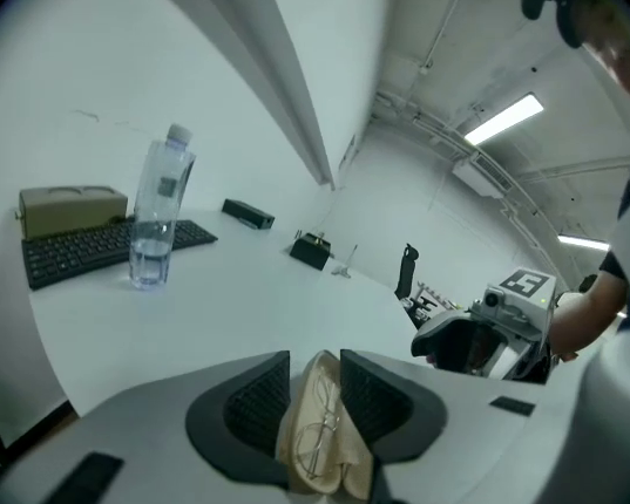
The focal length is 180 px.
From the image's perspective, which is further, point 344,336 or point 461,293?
point 461,293

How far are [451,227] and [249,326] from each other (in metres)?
3.882

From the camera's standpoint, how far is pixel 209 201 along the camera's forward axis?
2.410ft

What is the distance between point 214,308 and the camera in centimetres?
25.0

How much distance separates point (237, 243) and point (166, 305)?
36.8 centimetres

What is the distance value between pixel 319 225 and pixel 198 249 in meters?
3.015

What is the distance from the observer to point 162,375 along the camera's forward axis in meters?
0.120

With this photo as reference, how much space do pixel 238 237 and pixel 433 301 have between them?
218.2cm

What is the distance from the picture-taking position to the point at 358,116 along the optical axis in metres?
1.925

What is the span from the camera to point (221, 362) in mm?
175

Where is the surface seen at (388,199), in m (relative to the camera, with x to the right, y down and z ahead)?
(1.358, -0.977, 3.095)

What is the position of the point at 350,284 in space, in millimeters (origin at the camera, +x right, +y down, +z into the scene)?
(141, 128, 689)

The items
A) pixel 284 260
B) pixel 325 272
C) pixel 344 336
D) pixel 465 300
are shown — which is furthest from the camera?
pixel 465 300

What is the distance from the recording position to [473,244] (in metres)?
2.887

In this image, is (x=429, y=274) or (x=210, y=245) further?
(x=429, y=274)

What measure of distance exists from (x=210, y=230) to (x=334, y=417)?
60.3 centimetres

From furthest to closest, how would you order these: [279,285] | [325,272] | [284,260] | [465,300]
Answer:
1. [465,300]
2. [325,272]
3. [284,260]
4. [279,285]

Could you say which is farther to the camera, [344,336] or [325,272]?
[325,272]

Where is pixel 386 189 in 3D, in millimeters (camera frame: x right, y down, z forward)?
(1314, -1172, 3079)

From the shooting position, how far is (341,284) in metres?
0.644

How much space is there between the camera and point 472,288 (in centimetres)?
295.6

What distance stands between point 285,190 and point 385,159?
2446 millimetres

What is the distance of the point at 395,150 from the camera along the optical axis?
2952mm
